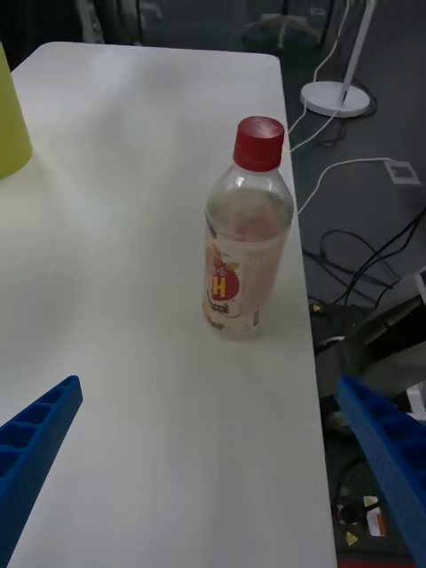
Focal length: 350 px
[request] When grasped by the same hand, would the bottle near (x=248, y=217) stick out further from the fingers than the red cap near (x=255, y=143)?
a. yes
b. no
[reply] a
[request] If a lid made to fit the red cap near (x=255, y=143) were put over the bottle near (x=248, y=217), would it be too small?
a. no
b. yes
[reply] b
